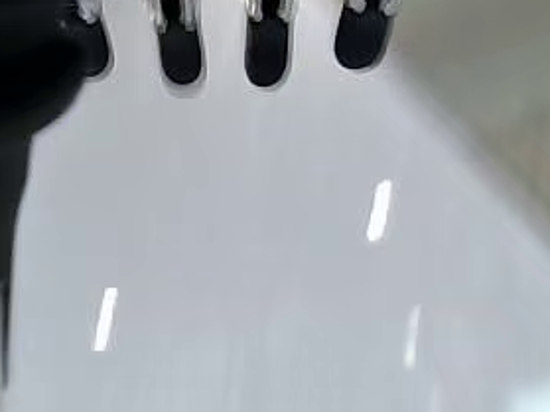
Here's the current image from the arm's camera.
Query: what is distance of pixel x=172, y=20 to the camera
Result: around 6 inches
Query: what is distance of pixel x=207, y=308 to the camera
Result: around 24 inches
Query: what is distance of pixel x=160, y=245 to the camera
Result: around 25 inches
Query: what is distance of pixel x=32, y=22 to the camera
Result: around 2 inches
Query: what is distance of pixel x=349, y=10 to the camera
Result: around 6 inches
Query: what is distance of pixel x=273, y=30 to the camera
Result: around 7 inches
